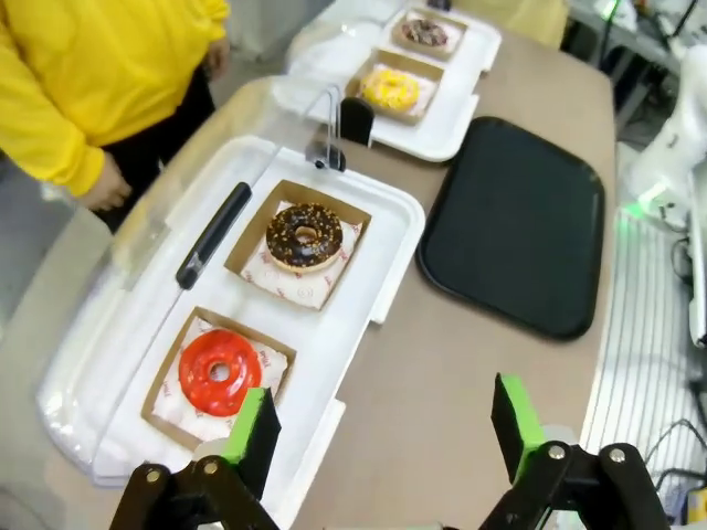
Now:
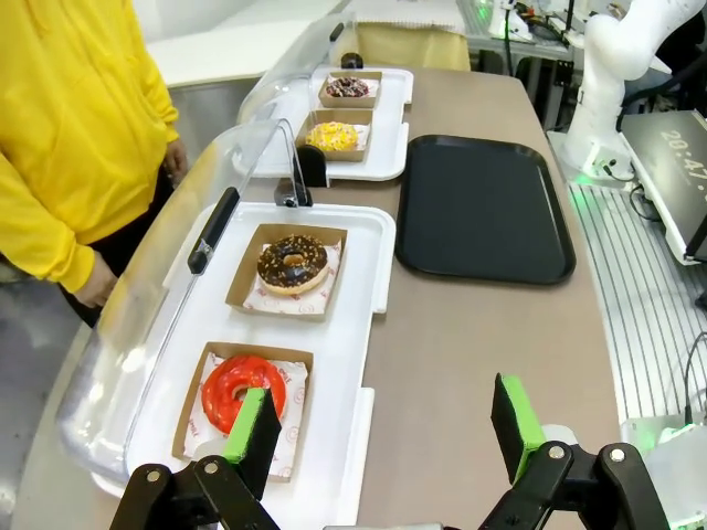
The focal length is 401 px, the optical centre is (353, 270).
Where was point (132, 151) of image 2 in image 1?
[165, 54]
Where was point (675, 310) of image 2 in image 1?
[667, 384]
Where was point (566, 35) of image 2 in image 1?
[669, 41]
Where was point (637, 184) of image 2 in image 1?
[685, 237]
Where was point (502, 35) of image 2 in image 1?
[605, 16]
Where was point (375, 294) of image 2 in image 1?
[378, 299]
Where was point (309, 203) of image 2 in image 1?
[341, 168]
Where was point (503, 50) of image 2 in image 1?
[602, 30]
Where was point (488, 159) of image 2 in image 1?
[549, 167]
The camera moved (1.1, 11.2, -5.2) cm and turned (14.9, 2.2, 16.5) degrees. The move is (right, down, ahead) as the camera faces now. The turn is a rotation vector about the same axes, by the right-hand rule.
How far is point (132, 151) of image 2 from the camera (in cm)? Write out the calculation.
Match in image 1: (165, 54)
Lens distortion: too large to triangulate
Depth ≈ 61.7 cm
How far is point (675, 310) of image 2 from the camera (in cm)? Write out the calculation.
Match in image 1: (667, 384)
Lens distortion: too large to triangulate
Depth ≈ 60.9 cm
